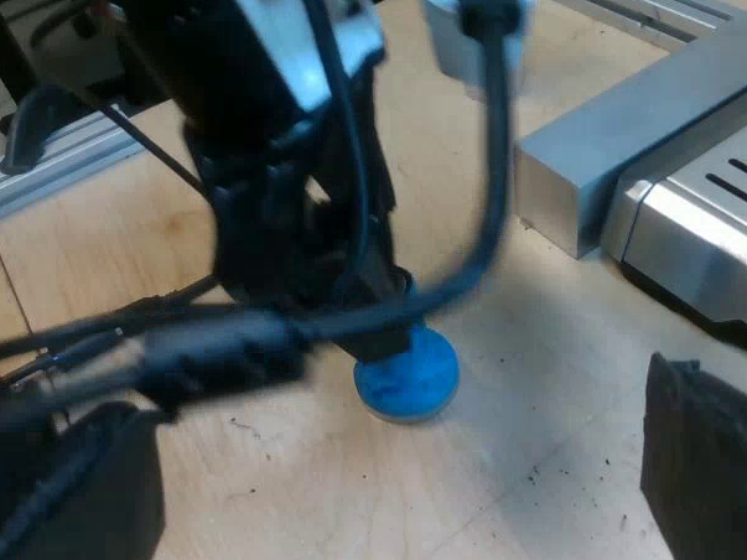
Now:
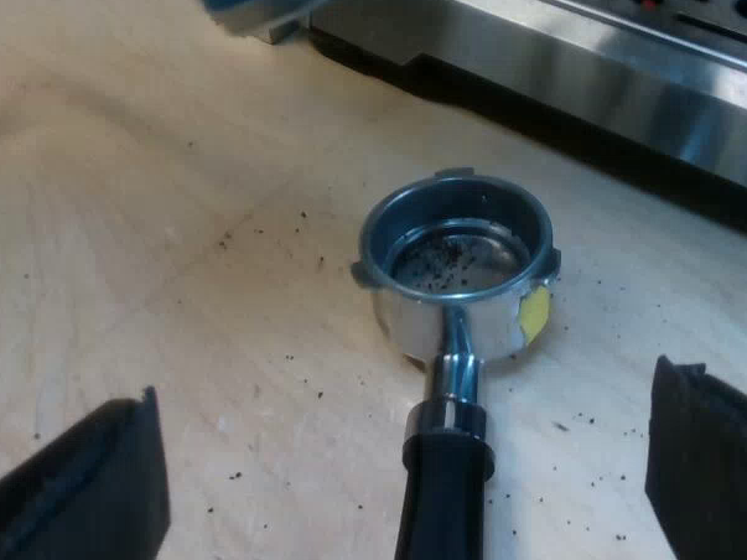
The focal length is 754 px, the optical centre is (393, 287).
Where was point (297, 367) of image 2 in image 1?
out of view
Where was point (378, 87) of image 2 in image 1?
[681, 324]
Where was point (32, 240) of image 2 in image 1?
[369, 439]
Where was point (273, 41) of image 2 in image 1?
[578, 257]
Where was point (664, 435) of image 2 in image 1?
on the gripper
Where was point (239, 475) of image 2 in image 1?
out of view
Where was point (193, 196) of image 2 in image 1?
[505, 418]
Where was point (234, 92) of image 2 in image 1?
[542, 308]
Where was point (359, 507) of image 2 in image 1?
out of view
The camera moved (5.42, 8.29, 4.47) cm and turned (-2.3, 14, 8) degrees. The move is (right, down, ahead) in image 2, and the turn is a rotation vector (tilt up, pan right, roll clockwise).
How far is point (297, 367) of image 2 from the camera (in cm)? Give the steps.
In image 1: out of view, so can't triangulate
Depth ~ 25.3 cm
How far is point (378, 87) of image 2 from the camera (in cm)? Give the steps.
In image 1: (681, 324)
Lens distortion: small
Without the rotation = (681, 324) rotated by (2.3, -14, -8) degrees = (485, 267)
Disparity in y = 267 - 87 = 180 px
Pixels from centre = 267 - 287 = -20 px
Depth = (focal length * move down - pixels from centre * move ahead) / disparity = (754 * 8.29 - (-20) * 4.47) / 180 = (6250.66 - (-89.4)) / 180 = 6340.06 / 180 = 35.2 cm
